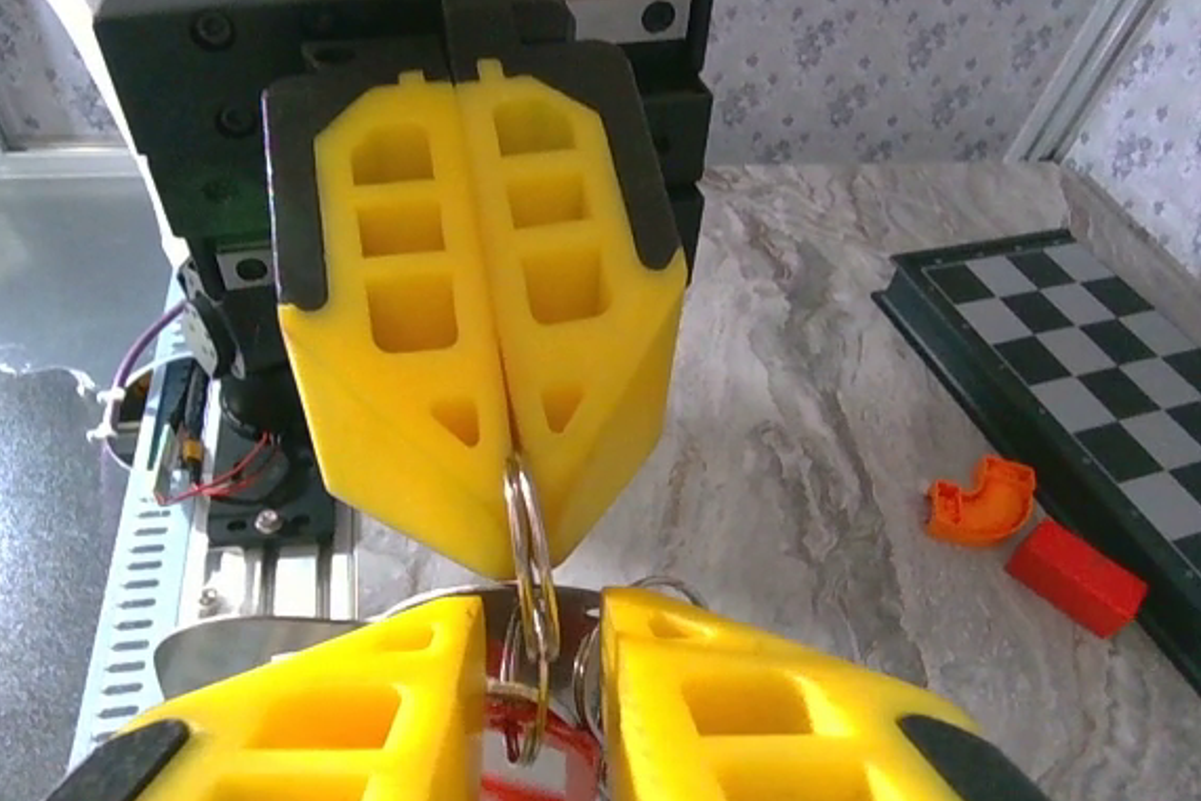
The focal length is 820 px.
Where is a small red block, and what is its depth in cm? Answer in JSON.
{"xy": [1052, 562], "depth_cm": 46.6}
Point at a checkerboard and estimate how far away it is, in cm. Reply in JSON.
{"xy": [1075, 377], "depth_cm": 55.7}
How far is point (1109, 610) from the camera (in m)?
0.450
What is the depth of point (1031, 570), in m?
0.478
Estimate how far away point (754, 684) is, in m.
0.072
